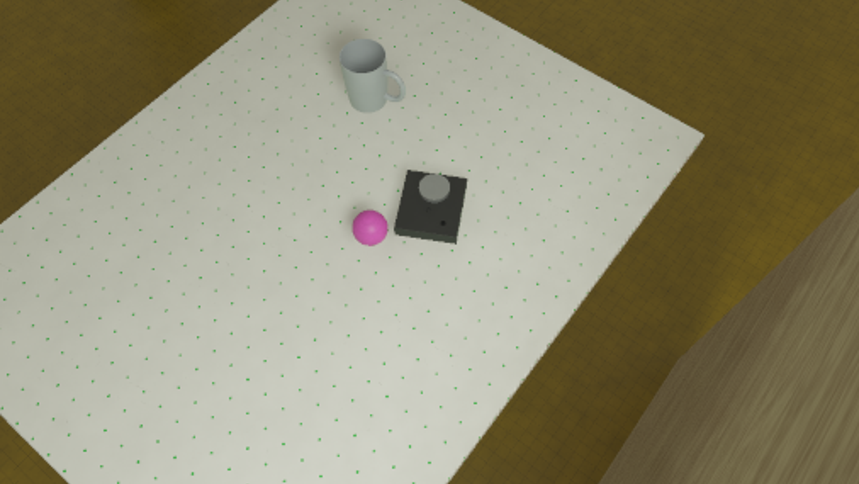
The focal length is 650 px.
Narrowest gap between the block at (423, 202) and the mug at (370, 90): 13 centimeters
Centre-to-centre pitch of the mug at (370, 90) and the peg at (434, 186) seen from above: 23 centimeters
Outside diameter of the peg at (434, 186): 5 centimeters
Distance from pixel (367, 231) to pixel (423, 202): 11 centimeters
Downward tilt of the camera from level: 61°
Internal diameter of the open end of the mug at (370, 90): 7 centimeters
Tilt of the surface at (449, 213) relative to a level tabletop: 2°
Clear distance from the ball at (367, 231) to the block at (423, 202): 1 centimeter
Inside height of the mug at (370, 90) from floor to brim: 10 centimeters
